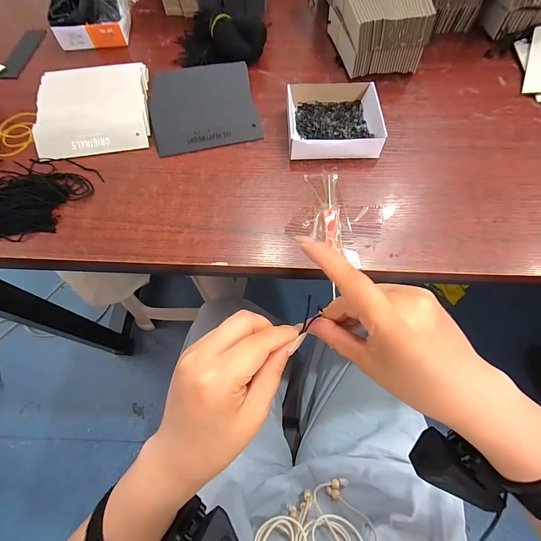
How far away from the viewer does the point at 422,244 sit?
0.28m

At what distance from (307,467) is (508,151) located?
0.44 metres

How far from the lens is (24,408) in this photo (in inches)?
35.64

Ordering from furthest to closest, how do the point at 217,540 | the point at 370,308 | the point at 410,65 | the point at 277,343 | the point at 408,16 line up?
the point at 410,65
the point at 408,16
the point at 217,540
the point at 277,343
the point at 370,308

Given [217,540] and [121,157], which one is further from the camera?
[121,157]

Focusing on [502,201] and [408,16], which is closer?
[502,201]

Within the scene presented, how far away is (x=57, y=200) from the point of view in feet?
1.02

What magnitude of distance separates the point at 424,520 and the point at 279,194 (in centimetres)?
39.6

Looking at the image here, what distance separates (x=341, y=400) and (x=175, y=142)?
16.21 inches

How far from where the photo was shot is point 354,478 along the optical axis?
350 mm

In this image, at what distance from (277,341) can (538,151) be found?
383mm

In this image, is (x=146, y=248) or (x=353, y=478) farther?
(x=353, y=478)

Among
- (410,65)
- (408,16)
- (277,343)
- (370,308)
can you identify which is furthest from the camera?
(410,65)

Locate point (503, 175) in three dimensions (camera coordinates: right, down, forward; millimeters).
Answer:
(254, -103, 319)

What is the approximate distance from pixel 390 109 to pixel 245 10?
314 mm

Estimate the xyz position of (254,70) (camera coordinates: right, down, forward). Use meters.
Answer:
(-0.023, -0.289, 0.421)

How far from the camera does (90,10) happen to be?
441mm

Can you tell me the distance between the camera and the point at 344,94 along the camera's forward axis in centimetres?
37.2

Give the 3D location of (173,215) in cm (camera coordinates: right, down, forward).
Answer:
(-10.3, -5.8, 30.8)

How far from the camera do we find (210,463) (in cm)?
16.2

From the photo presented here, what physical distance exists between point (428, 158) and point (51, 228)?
16.43 inches

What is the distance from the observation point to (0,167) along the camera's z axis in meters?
0.34

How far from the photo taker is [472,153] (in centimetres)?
33.6
